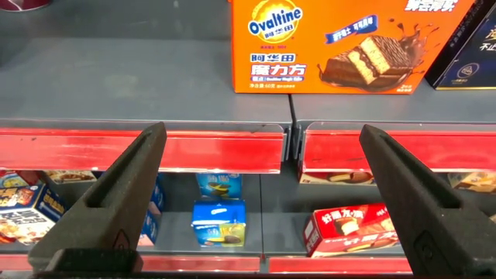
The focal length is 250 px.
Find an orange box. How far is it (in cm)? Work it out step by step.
Pixel: (333, 46)
Opposite edges: (232, 47), (442, 47)
Span in the image = 442 - 232 = 210 px
Actual span ~ 17.9 cm
Depth = focal length * actual span / span in the image = 250 * 17.9 / 210 = 21.3 cm
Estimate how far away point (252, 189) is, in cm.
64.4
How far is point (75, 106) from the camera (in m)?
0.24
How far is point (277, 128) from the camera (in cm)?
22.7
